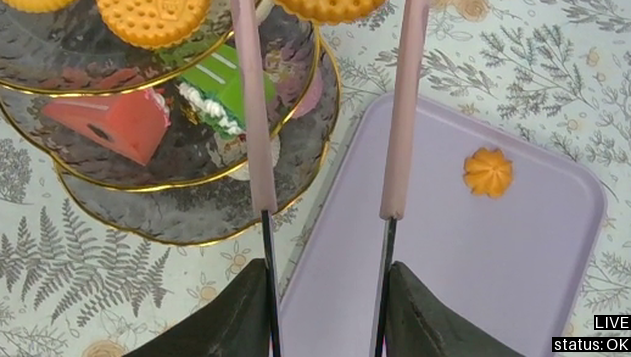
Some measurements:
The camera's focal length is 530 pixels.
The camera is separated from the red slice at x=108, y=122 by 29.4 cm.
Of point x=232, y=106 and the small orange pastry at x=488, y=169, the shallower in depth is point x=232, y=106.
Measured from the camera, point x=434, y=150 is 45.4 cm away.
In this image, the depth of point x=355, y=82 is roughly 46.9 cm.
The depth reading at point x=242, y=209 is 43.8 cm.
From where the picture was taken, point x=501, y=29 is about 48.2 cm away.
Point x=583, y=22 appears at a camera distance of 48.5 cm.
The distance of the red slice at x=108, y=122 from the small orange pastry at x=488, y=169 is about 29.7 cm.
